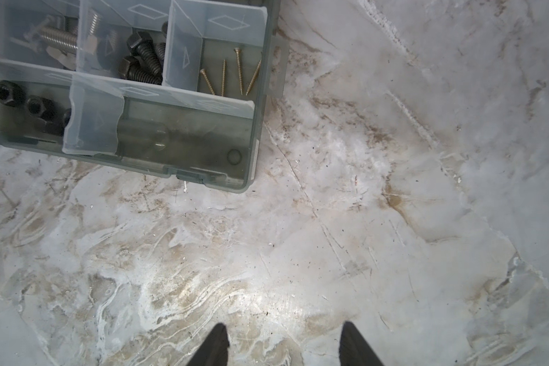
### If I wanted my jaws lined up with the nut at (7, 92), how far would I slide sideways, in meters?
left by 0.284

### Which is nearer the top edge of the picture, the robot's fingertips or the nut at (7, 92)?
the nut at (7, 92)

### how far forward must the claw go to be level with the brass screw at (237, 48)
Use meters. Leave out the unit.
0.204

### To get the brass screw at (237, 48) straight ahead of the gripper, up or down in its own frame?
up

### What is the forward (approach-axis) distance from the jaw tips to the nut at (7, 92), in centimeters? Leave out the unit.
20.8

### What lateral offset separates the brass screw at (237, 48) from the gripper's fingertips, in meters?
left by 0.042

